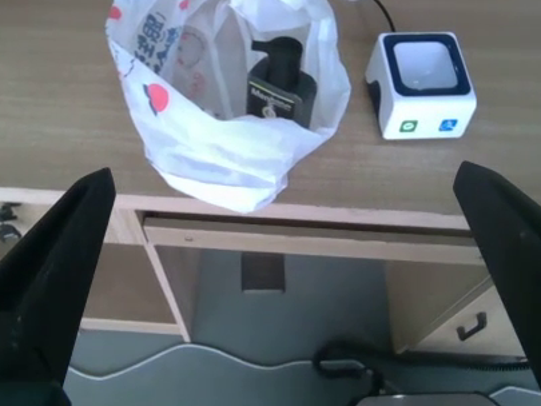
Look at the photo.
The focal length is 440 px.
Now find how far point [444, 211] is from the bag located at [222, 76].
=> 30.3 centimeters.
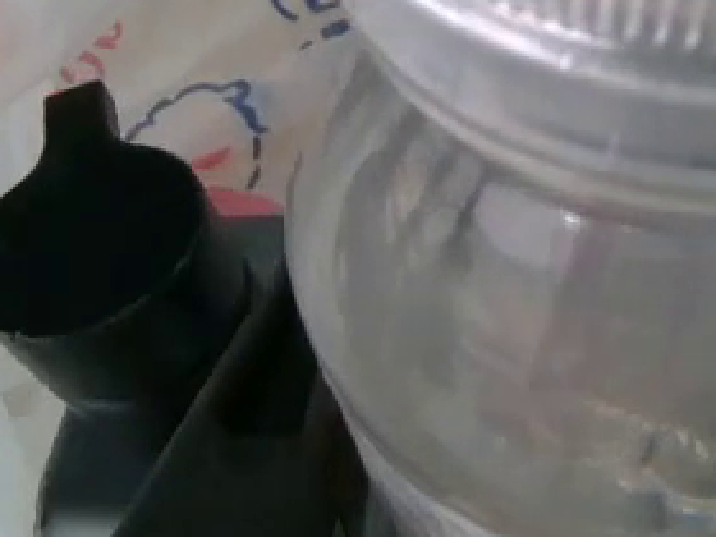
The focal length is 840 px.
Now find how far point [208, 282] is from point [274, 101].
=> 16.7 centimeters.
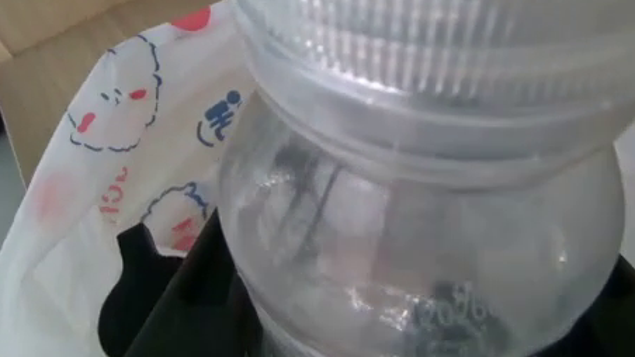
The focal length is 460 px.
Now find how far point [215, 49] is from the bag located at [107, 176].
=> 9.9 centimeters.
